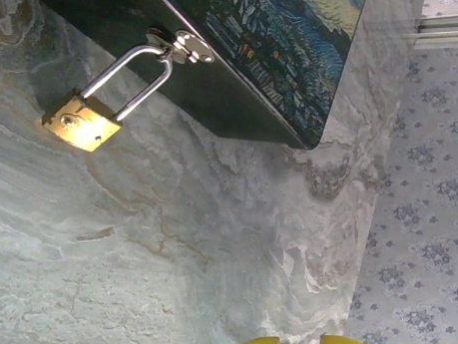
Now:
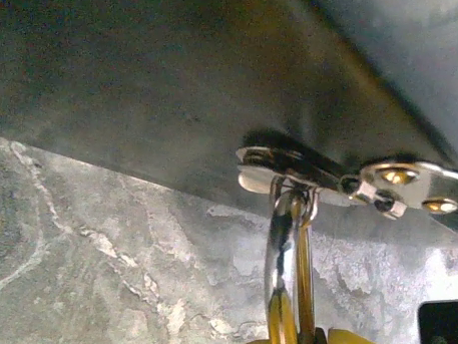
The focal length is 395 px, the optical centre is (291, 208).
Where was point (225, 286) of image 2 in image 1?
[141, 117]
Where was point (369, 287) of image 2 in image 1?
[236, 169]
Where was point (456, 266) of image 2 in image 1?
[319, 197]
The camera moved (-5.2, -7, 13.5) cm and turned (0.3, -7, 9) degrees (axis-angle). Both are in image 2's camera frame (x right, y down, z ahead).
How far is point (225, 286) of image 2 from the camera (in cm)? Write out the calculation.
Same point in image 1: (141, 117)
Lens distortion: small
Corrected for the turn = (141, 117) rotated by (-0.3, 7, -9) degrees = (182, 143)
Parallax in y = 143 - 286 = -143 px
Pixels from centre = 143 - 208 = -65 px
Depth = (focal length × move down - pixels from centre × move ahead) / parallax = (395 × (-7) - (-65) × 13.5) / (-143) = (-2765 - (-877.5)) / (-143) = -1887.5 / (-143) = 13.2 cm
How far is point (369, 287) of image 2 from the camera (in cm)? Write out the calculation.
Same point in image 1: (236, 169)
Lens distortion: small
Corrected for the turn = (236, 169) rotated by (-0.3, 7, -9) degrees = (279, 177)
Parallax in y = 177 - 287 = -110 px
Pixels from centre = 177 - 208 = -31 px
Depth = (focal length × move down - pixels from centre × move ahead) / parallax = (395 × (-7) - (-31) × 13.5) / (-110) = (-2765 - (-418.5)) / (-110) = -2346.5 / (-110) = 21.3 cm
